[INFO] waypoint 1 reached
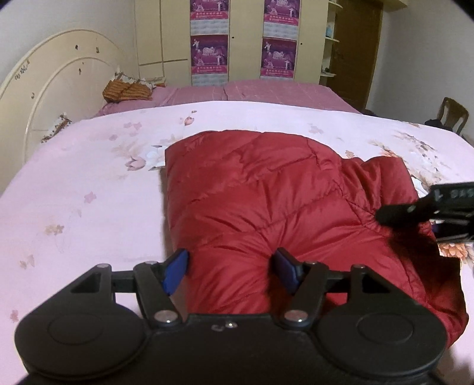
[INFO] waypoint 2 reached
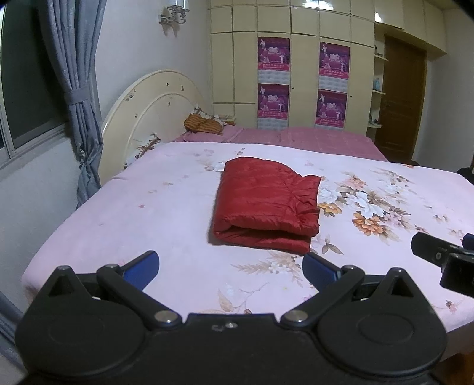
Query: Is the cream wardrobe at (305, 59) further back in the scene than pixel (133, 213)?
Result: yes
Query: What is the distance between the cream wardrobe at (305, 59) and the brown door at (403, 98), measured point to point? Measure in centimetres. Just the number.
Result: 170.2
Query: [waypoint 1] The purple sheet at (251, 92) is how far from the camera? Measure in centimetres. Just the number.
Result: 147.5
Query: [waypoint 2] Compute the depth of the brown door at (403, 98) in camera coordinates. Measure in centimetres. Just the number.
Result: 229.3
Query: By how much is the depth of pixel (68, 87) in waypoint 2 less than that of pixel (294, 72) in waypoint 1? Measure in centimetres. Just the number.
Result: 141.8
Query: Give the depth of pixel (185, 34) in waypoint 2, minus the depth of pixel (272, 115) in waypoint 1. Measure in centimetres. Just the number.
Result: 114.7
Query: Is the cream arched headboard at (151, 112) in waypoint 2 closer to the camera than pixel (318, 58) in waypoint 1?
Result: yes
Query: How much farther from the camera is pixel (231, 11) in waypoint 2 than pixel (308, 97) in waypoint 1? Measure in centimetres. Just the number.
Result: 45.7
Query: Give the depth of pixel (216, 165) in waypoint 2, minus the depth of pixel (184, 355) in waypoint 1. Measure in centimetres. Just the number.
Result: 75.0
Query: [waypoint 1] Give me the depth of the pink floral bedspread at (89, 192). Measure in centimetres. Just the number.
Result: 27.7
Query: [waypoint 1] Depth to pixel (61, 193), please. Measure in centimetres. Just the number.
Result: 27.1
